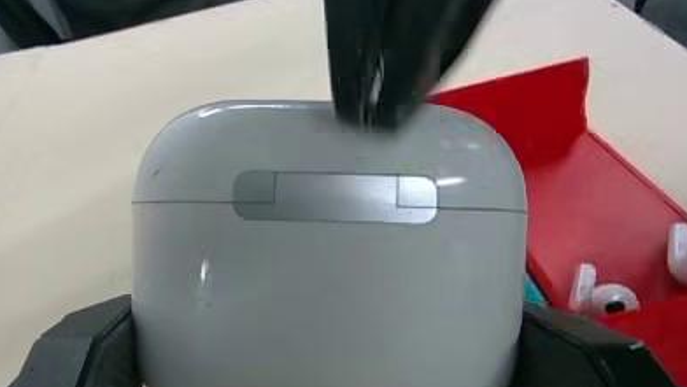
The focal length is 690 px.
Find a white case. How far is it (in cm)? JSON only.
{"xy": [328, 270], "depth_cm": 8.7}
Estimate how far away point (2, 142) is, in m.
0.483
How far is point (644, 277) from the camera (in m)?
0.234
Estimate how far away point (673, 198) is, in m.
0.270
